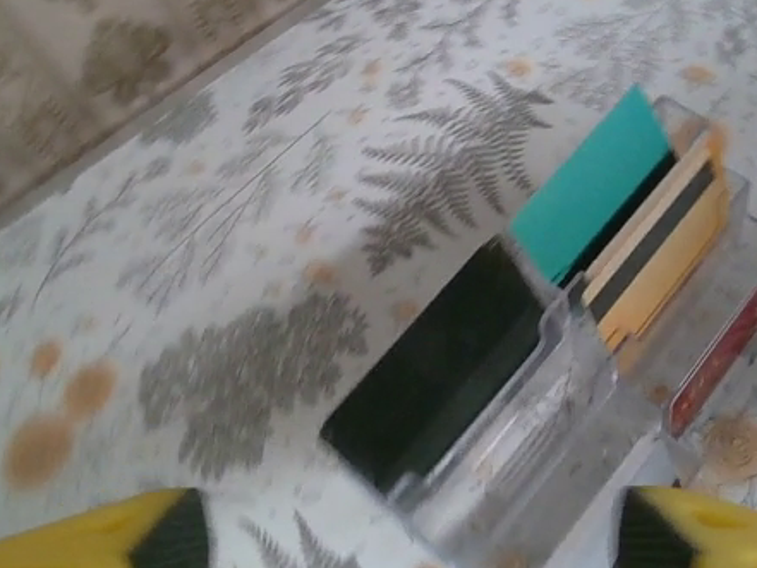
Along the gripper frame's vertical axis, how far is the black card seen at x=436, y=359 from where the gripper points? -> 56 mm down
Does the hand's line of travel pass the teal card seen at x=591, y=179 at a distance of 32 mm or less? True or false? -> False
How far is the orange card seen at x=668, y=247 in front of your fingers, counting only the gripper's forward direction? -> 179 mm
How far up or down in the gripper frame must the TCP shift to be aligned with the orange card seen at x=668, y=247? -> 37 mm down
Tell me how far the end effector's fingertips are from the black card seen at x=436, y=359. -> 139 mm
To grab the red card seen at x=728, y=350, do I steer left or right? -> Right
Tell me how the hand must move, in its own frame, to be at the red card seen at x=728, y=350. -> 144 mm right, then 88 mm down, then 182 mm forward
